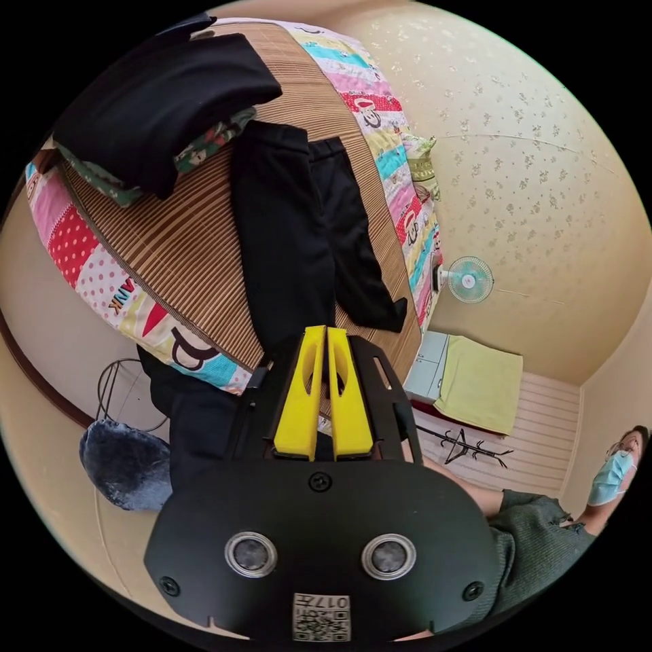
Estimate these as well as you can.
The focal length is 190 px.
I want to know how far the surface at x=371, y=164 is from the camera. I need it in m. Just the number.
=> 0.579
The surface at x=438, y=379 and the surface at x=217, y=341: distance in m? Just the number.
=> 2.307
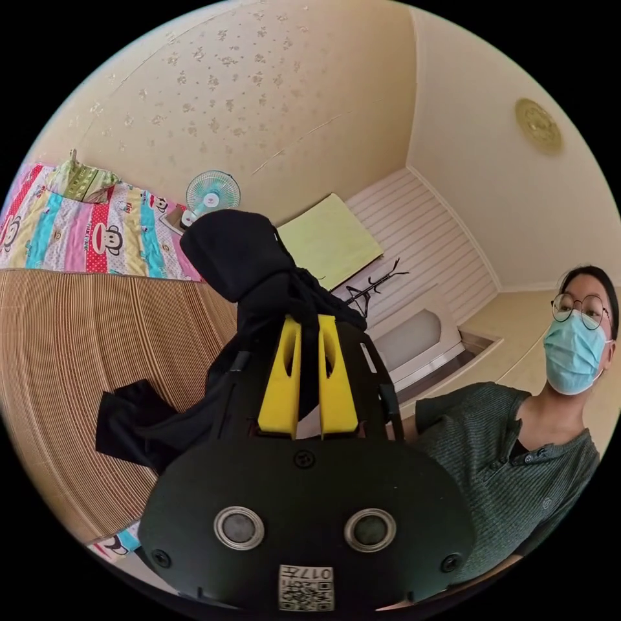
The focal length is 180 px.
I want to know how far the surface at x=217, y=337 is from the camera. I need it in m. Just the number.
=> 0.850
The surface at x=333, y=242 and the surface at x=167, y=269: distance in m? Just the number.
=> 1.720
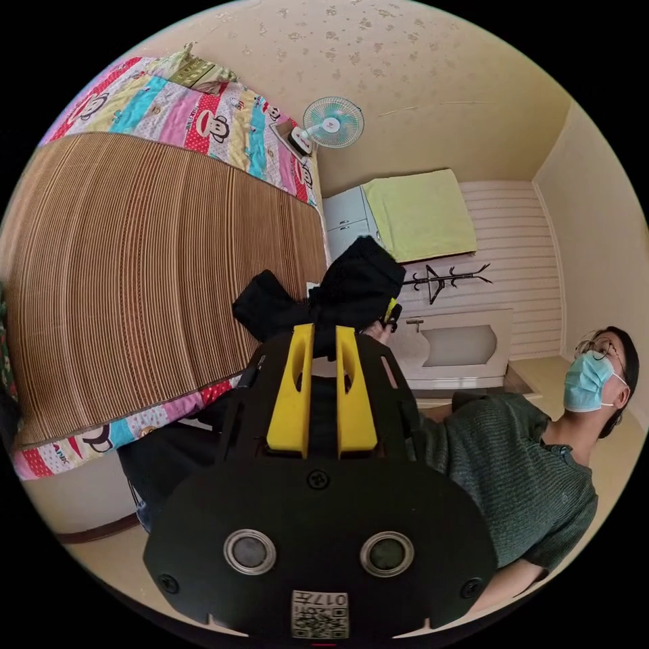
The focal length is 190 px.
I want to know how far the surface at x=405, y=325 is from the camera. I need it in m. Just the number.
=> 2.211
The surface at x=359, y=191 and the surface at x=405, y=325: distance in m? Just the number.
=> 1.676
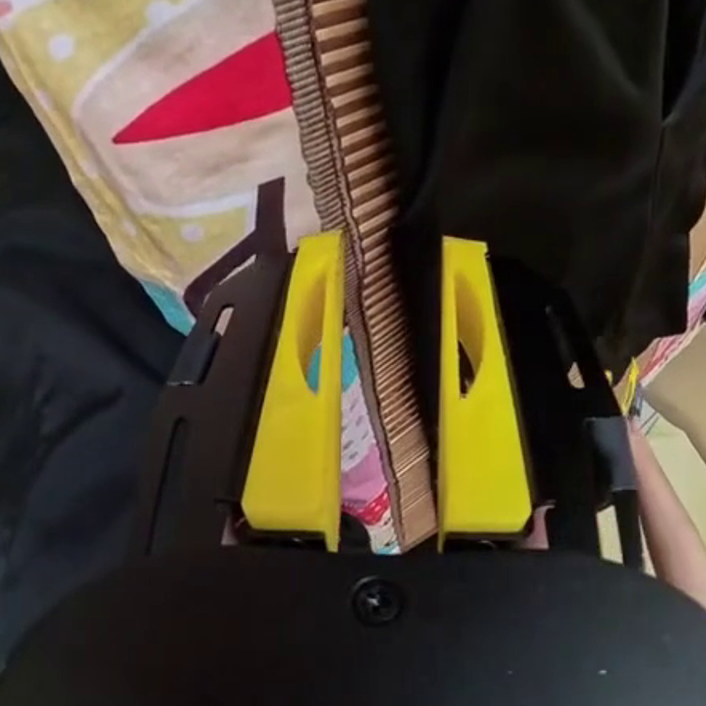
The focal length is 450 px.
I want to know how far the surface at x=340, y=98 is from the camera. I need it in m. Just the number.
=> 0.150
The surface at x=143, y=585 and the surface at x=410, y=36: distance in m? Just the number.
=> 0.172
